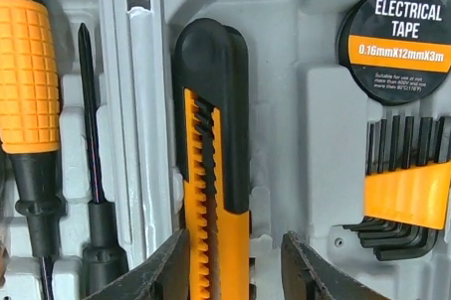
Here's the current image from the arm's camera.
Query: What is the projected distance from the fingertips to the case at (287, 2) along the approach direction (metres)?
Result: Approximately 0.073 metres.
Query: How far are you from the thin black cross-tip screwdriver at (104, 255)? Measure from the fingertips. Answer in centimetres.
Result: It measures 5.1 centimetres.
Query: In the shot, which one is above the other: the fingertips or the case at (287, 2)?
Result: In the shot, the case at (287, 2) is above the fingertips.
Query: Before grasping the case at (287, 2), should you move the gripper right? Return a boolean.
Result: true
